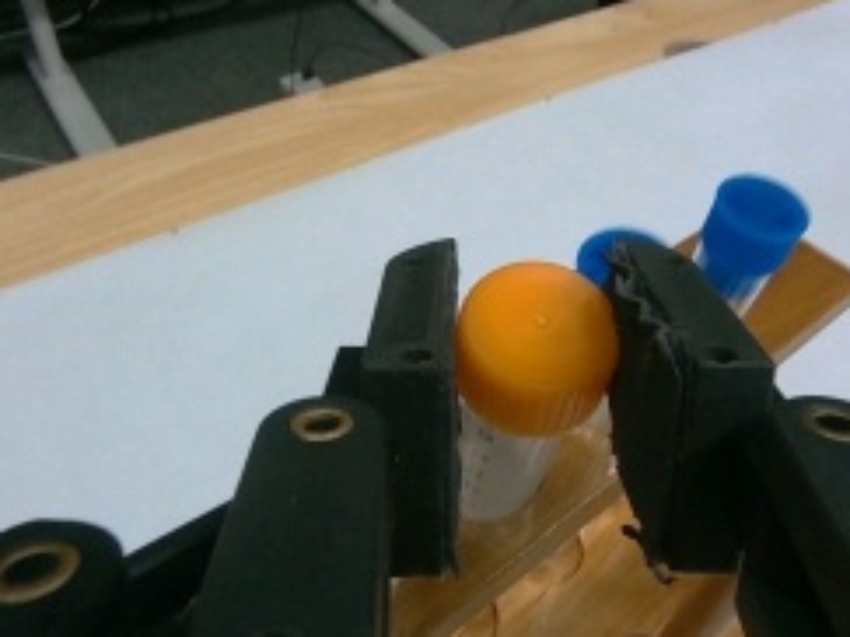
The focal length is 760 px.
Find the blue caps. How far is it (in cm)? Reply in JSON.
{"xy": [750, 222], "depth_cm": 12.9}
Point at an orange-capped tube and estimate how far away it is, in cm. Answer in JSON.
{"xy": [533, 351], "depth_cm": 8.4}
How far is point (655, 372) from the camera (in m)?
0.079
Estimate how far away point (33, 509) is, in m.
0.206
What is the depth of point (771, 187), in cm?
13.4
